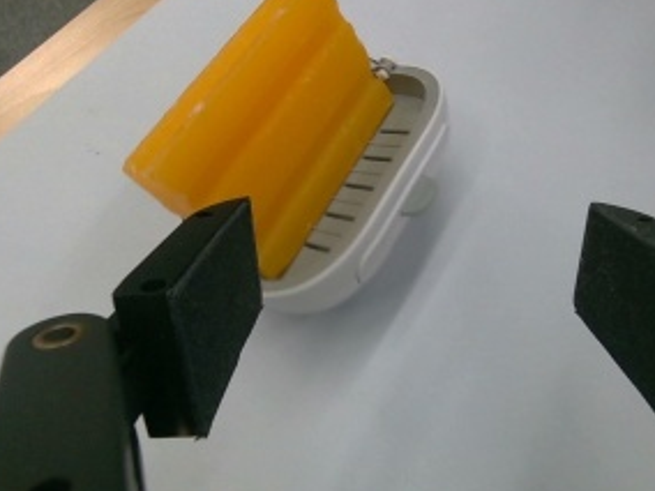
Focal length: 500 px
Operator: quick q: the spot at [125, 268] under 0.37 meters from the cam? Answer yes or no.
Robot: yes
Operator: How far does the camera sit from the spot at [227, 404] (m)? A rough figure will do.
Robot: 0.23
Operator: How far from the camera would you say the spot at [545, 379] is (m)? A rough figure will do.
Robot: 0.22
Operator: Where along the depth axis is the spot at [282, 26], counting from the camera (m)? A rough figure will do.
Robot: 0.20
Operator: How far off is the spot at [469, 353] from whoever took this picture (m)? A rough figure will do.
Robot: 0.23
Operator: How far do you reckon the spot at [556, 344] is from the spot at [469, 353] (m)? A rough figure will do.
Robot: 0.04
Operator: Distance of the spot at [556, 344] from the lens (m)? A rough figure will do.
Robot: 0.22
